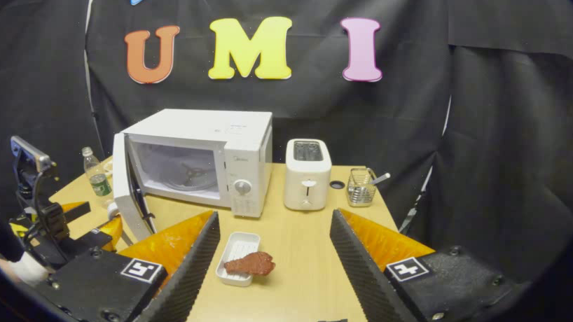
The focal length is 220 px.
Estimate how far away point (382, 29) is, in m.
0.747
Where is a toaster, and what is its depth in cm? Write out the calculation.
Position in the image: (308, 174)
Endpoints: (286, 173), (330, 176)
Size in pixels = √((330 − 286)² + (176 − 173)²) = 44 px
Actual size ≈ 11.8 cm
Depth = focal length × actual size ÷ size in pixels = 220 × 11.8 ÷ 44 = 59.0 cm
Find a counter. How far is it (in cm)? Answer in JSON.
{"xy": [299, 284], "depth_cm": 34.7}
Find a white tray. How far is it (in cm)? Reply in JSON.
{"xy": [235, 252], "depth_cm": 42.6}
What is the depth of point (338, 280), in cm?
34.5
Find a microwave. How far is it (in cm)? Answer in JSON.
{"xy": [197, 161], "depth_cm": 76.3}
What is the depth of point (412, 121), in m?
0.825
